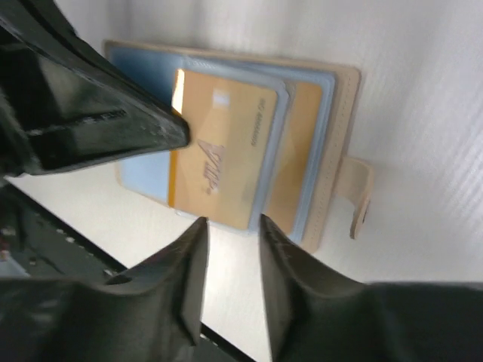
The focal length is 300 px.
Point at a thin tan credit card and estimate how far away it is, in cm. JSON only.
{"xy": [229, 113], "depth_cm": 15.5}
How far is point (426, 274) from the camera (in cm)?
14.6
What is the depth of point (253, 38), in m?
0.15
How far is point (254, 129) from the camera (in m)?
0.15
